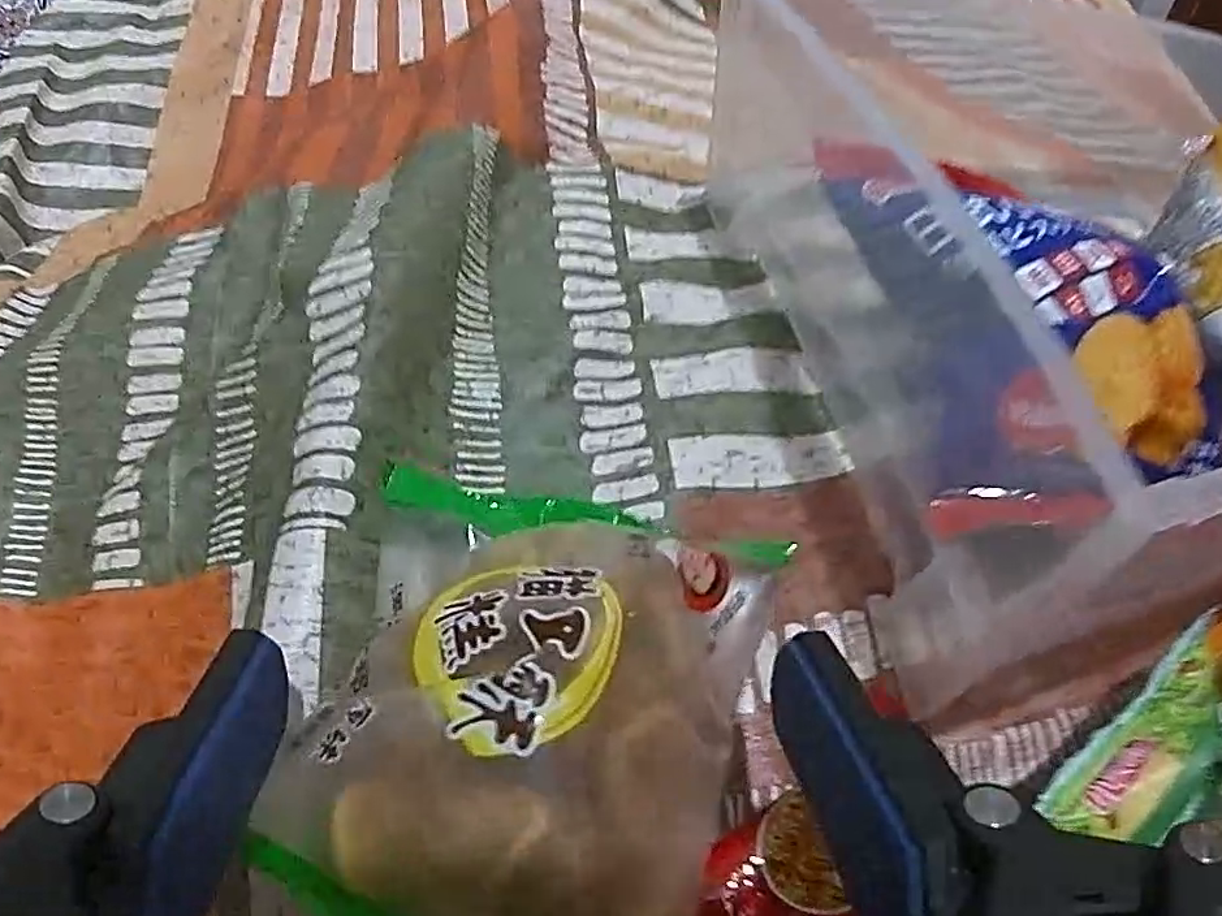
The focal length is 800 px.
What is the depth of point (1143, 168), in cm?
23.6
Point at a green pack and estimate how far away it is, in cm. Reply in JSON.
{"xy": [1145, 754], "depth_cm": 9.6}
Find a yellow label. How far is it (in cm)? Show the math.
Pixel: (513, 657)
Opposite edges: (413, 661), (614, 661)
Span in the image = 614 - 413 = 201 px
Actual span ≈ 2.7 cm
Depth = focal length × actual span / span in the image = 800 × 2.7 / 201 = 10.7 cm
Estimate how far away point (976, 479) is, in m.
0.112
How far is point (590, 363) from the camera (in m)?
0.190
